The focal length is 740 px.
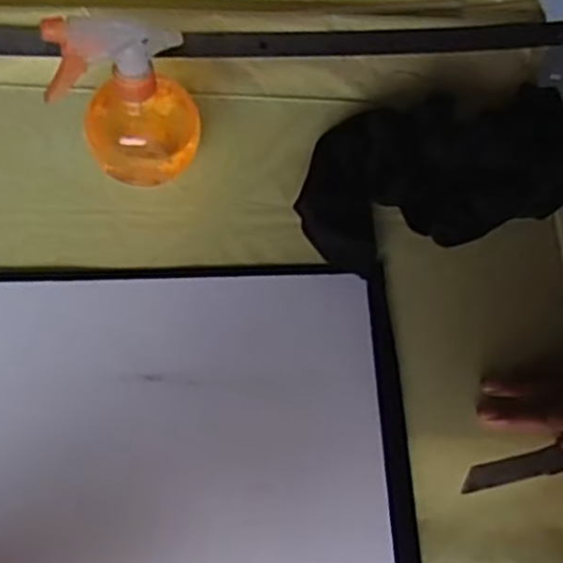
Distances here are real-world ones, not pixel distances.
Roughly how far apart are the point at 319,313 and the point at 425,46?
0.29 meters

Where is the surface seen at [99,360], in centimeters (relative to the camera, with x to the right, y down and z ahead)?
(-13.3, 5.8, 53.8)

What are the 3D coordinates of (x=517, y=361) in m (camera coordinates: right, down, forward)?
(0.180, 0.061, 0.575)

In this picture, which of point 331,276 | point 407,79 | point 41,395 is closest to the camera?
point 41,395

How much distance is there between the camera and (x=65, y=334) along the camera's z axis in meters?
0.54

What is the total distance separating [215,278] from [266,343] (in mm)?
65

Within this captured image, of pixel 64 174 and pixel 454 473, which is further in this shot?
pixel 64 174

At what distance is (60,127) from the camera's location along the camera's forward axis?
629 millimetres

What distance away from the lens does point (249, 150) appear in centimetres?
63.1

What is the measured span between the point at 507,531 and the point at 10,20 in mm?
593

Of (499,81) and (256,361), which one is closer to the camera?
(256,361)

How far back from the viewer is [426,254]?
1.956ft

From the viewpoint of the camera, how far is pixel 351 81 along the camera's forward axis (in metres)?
0.67

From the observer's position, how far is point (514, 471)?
1.605 ft

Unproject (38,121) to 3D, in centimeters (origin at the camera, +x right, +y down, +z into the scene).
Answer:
(-20.9, -13.8, 63.0)

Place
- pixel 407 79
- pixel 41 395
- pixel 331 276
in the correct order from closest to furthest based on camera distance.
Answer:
pixel 41 395
pixel 331 276
pixel 407 79

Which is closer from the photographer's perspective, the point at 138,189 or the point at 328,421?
the point at 328,421

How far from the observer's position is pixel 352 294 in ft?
1.89

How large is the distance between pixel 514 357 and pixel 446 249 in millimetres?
98

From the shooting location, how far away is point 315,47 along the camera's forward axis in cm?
68.4

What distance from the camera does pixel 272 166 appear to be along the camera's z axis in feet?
2.05

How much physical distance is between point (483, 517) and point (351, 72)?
389 millimetres

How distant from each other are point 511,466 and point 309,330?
0.556 feet
